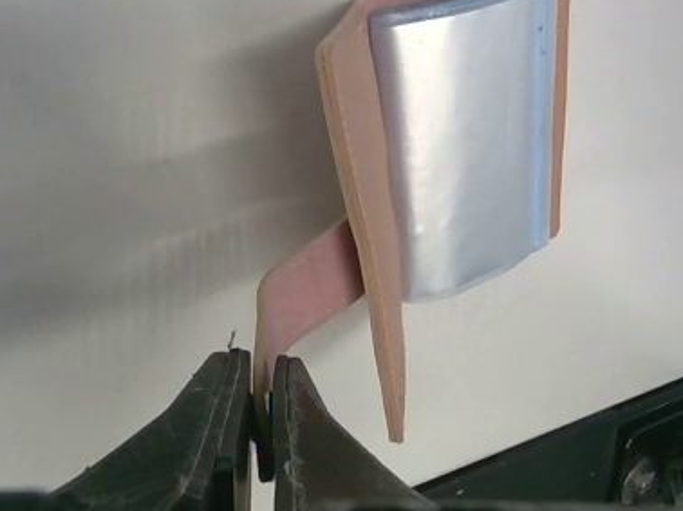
<question>What's the z-distance of the point at (x=579, y=284) from the camera?
A) 322 millimeters B) 460 millimeters</question>
<answer>A</answer>
<question>Q: distance between the point at (x=20, y=311) and the point at (x=411, y=195)?
A) 205 millimeters B) 120 millimeters C) 350 millimeters</question>
<answer>B</answer>
<question>Would the point at (x=411, y=195) be more than 400 millimeters from the camera in this shot?
A) No B) Yes</question>
<answer>A</answer>
<question>Guess how far the point at (x=561, y=439) is from the lens.
A) 357 millimeters B) 619 millimeters</question>
<answer>A</answer>
<question>In this picture, how far from the camera is the point at (x=20, y=311)?
A) 178 millimeters B) 100 millimeters C) 316 millimeters D) 57 millimeters</question>
<answer>A</answer>
<question>I'd like the distance from the camera to the point at (x=120, y=343).
A) 198 millimeters B) 686 millimeters C) 369 millimeters</question>
<answer>A</answer>
